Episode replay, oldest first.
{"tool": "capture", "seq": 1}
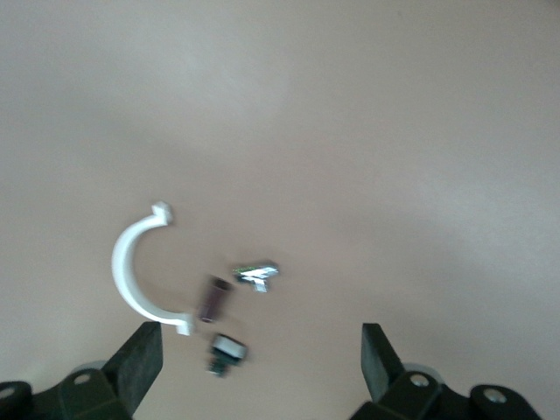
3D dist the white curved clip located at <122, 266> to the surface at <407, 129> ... 450mm
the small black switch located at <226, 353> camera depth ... 499mm
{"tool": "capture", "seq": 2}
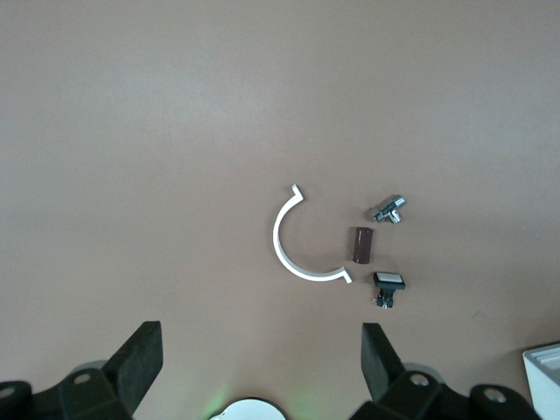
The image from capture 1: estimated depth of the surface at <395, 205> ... 465mm
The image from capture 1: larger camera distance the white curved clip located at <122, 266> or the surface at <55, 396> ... the white curved clip located at <122, 266>
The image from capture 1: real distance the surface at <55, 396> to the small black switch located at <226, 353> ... 424mm
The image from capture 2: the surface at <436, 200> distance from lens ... 588mm
